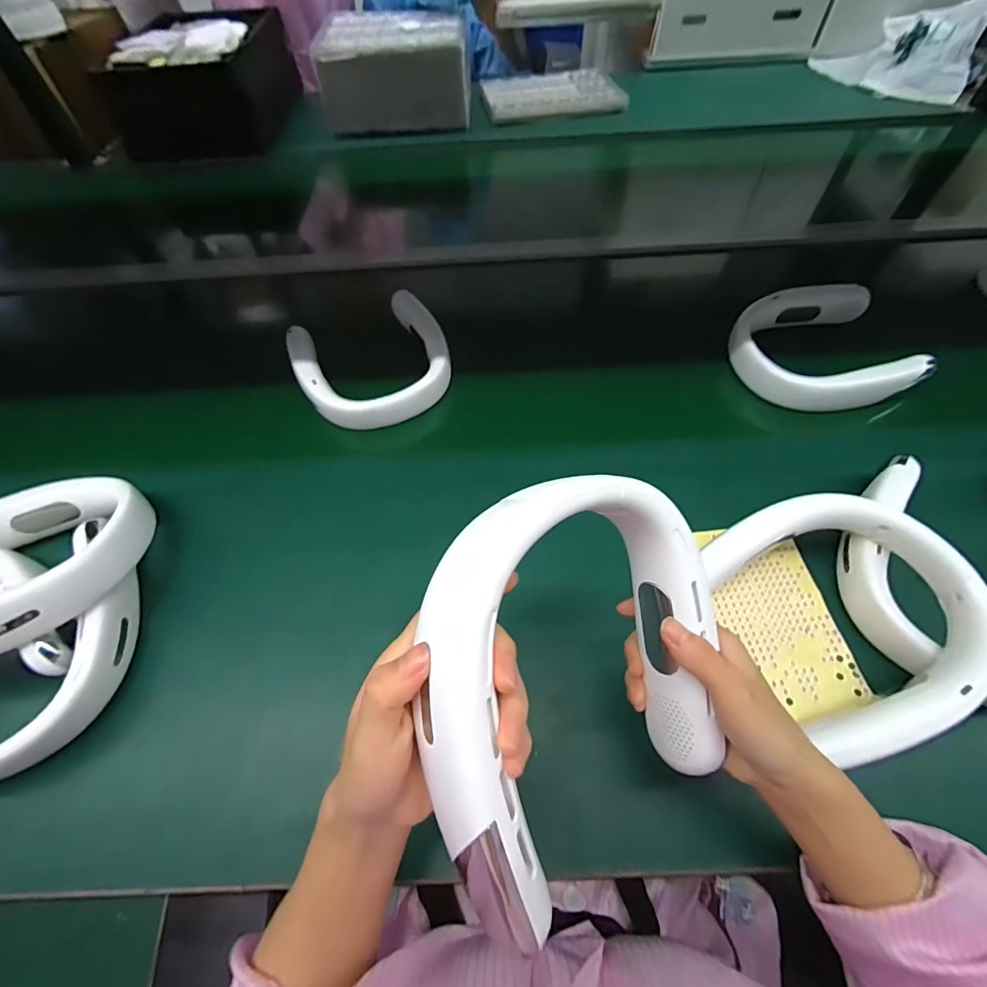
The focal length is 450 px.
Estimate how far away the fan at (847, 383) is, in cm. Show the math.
Edges: (735, 374), (934, 357)
Physical size ~ 25.4 cm
Size in pixels = sqrt((934 - 735)**2 + (374 - 357)**2) = 200 px
Distance = focal length * physical size / size in pixels = 450 * 25.4 / 200 = 57.1 cm
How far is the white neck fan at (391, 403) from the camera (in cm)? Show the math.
Edges: (302, 389), (446, 341)
Physical size ~ 19.9 cm
Size in pixels = sqrt((446 - 302)**2 + (389 - 341)**2) = 152 px
Distance = focal length * physical size / size in pixels = 450 * 19.9 / 152 = 58.9 cm
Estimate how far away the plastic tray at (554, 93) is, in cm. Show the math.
Edges: (484, 103), (622, 89)
Physical size ~ 33.9 cm
Size in pixels = sqrt((622 - 484)**2 + (103 - 89)**2) = 139 px
Distance = focal length * physical size / size in pixels = 450 * 33.9 / 139 = 109.7 cm
